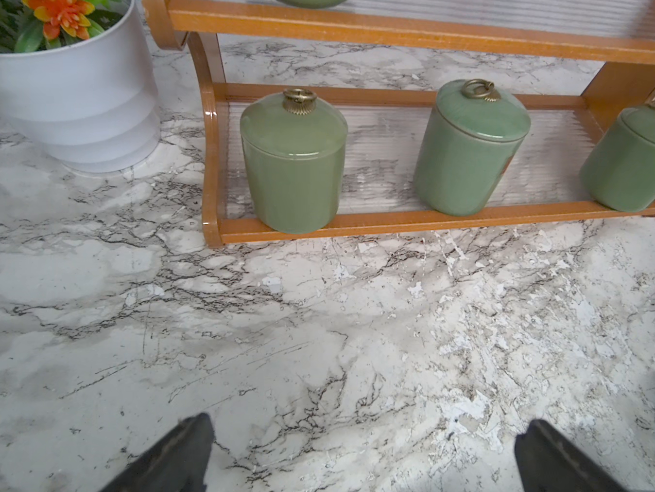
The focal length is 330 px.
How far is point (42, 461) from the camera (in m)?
0.197
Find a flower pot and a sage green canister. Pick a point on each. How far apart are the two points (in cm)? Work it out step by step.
Flower pot: pixel (77, 95), depth ≈ 22.7 cm
Sage green canister: pixel (294, 129), depth ≈ 21.8 cm
Offset across the image ≈ 15.5 cm
Depth offset = 22.7 − 21.8 = 0.9 cm
Distance = √(offset across the image² + depth offset²) = √(15.5² + 0.9²) = 15.5 cm
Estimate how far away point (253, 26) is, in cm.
17.9
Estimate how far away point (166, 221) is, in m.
0.287
